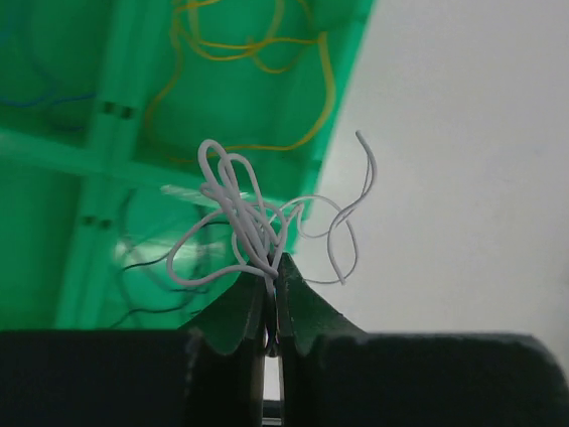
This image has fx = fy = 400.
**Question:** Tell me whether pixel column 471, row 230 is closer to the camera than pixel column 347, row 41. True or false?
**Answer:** False.

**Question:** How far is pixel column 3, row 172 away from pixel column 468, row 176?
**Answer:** 0.380 m.

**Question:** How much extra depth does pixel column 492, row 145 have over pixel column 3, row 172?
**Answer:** 0.094 m.

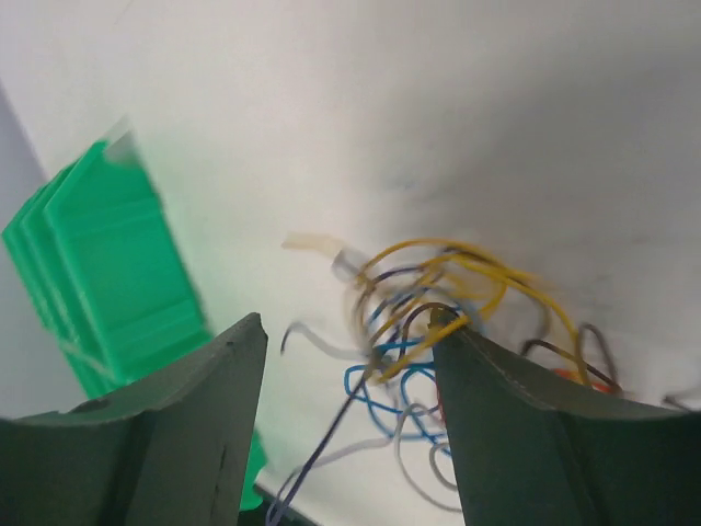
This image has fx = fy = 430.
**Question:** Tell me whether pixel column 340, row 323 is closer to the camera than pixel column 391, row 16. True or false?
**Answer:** False.

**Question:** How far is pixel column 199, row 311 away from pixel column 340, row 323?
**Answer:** 0.180 m.

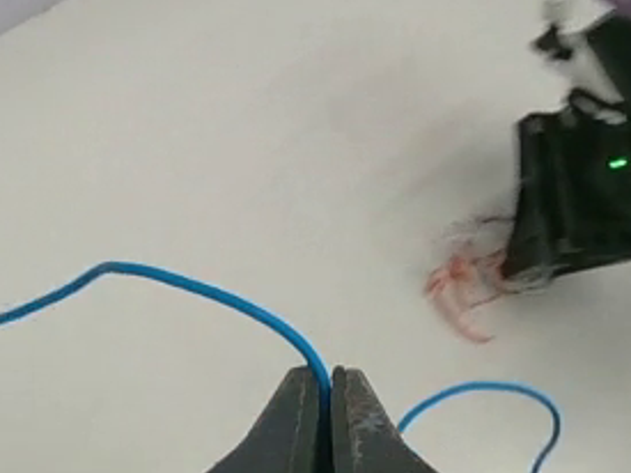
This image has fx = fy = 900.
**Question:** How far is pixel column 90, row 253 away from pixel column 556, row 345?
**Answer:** 0.348 m.

